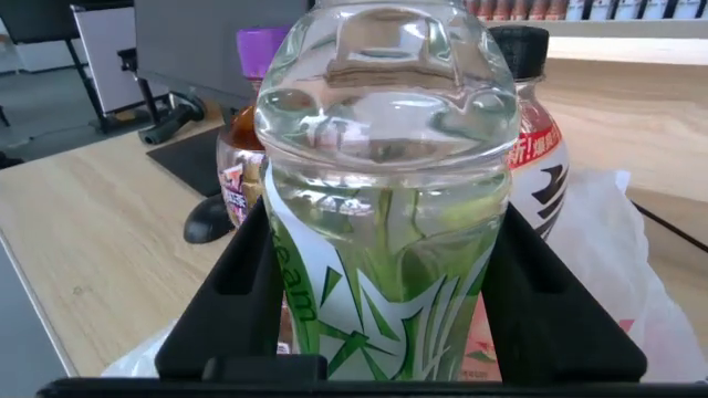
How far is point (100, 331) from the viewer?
287 millimetres

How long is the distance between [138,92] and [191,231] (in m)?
0.826

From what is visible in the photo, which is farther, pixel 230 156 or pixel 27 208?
pixel 27 208

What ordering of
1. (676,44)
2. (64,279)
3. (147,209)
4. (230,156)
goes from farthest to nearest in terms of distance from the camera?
(147,209) → (64,279) → (676,44) → (230,156)

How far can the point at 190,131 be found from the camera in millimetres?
660

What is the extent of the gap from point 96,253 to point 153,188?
131mm

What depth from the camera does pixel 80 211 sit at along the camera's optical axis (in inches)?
17.62

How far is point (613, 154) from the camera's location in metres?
0.398

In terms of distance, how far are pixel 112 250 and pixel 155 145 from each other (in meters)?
0.297

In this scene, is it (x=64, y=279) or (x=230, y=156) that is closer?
(x=230, y=156)

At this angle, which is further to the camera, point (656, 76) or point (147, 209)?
point (147, 209)

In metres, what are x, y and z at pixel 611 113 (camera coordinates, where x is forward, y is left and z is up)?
(0.383, -0.277, 0.095)

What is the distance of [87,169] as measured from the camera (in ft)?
1.818

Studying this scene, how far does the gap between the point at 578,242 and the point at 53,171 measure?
2.273ft

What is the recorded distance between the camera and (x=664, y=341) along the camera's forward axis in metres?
0.148

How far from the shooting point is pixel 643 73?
35.0 centimetres

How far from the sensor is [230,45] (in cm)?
41.8

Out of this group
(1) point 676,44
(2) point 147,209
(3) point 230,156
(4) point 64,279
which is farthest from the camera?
(2) point 147,209

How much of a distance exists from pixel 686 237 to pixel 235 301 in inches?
15.79

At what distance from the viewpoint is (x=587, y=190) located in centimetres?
22.5

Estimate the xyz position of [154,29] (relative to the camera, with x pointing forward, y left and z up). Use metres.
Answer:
(0.568, 0.309, 0.273)

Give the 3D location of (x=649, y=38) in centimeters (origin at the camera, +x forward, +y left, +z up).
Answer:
(27.9, -23.2, 12.8)

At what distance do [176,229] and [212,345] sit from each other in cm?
36.7
